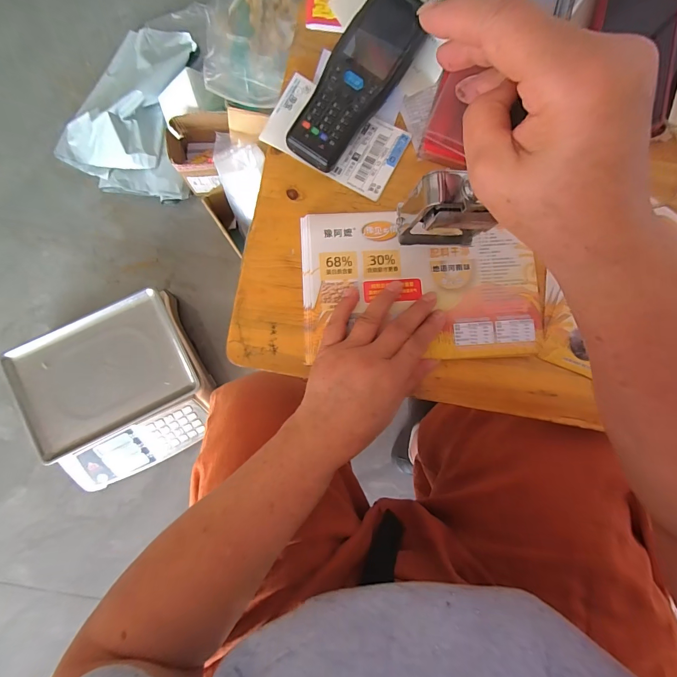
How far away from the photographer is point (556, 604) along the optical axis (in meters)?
0.329

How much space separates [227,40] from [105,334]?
610 millimetres

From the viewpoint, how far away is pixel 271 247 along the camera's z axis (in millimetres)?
334

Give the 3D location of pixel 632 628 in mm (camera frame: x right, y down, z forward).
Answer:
(263, 260, 319)

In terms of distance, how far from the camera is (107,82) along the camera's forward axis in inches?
34.09

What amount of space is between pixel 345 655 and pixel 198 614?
113 millimetres

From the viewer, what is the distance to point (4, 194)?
0.846 metres

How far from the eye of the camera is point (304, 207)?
33.8 cm

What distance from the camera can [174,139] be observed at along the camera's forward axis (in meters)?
0.764

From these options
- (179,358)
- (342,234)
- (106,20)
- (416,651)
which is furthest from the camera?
(106,20)

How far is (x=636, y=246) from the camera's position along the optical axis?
0.158m

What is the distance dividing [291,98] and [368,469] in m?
0.745

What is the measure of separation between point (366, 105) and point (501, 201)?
21.9 centimetres

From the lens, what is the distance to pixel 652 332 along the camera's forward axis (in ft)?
0.542

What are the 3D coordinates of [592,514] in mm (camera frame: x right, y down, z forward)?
(237, 163, 329)

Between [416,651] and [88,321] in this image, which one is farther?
[88,321]

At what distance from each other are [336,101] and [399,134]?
0.070m

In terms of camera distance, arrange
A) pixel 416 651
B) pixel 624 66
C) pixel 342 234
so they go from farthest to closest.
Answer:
pixel 342 234
pixel 416 651
pixel 624 66

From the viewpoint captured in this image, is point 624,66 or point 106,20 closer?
point 624,66

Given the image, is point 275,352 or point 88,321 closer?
point 275,352

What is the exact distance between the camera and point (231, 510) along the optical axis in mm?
264

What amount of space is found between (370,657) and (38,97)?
1.307m

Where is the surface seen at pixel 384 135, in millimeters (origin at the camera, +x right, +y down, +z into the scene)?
(45, -203, 345)
